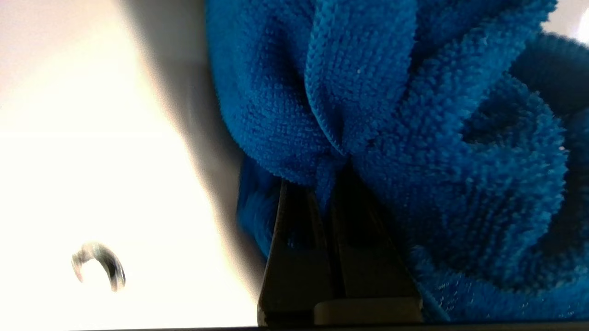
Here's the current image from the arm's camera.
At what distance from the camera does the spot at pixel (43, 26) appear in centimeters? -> 11.1 centimetres
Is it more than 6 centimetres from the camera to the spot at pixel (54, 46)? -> yep
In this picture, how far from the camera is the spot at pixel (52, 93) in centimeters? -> 12.6 centimetres
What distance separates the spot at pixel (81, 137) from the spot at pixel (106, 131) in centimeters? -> 1.2 centimetres
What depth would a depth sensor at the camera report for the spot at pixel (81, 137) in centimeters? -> 13.8 centimetres
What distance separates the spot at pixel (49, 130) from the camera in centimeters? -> 13.4 centimetres
